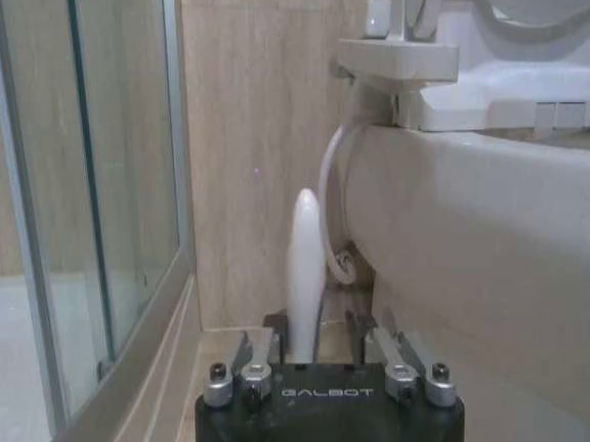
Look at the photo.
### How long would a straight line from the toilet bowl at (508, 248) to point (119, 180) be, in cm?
Approximately 52.1 cm.

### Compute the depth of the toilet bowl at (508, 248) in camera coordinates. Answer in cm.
Approximately 30.6 cm.

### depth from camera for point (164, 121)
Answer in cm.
Approximately 61.8 cm.

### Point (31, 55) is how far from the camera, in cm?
Approximately 28.7 cm.

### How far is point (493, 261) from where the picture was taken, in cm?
Approximately 32.3 cm.

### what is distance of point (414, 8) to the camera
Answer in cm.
Approximately 45.7 cm.

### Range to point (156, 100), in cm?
Approximately 60.4 cm.

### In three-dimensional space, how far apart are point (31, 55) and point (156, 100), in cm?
Approximately 32.3 cm.

